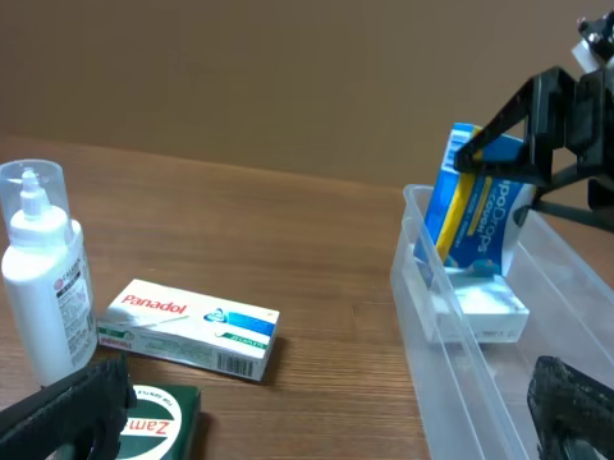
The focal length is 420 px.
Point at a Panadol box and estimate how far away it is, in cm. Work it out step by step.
Pixel: (182, 326)
Edges: (108, 309), (270, 346)
Size in the image = √((270 − 108)² + (346 − 309)²) = 166 px
Physical size ≈ 11.8 cm
Distance = focal length × physical size ÷ size in the image = 420 × 11.8 ÷ 166 = 29.9 cm
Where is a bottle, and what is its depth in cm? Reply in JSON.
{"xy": [45, 268], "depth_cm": 22.1}
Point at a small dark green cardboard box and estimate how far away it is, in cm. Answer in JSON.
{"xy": [159, 429], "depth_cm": 22.3}
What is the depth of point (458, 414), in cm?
22.6
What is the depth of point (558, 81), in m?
0.235
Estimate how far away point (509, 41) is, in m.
0.543
